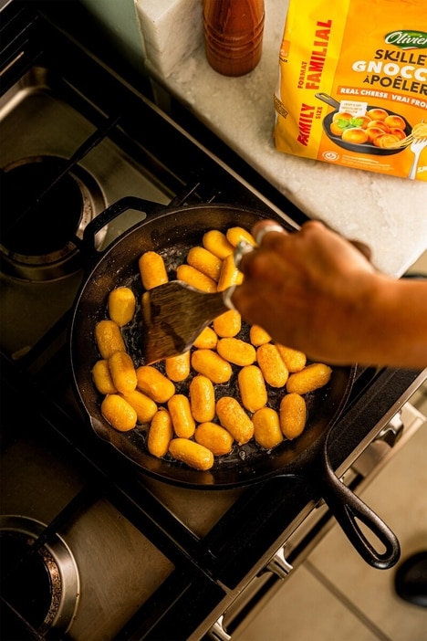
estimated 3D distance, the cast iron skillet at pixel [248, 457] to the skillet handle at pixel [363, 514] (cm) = 14.3
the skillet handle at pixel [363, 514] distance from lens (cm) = 93.7
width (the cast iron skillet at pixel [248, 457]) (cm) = 27.9
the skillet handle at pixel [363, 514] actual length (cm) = 12.2
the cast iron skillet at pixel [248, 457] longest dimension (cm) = 44.0
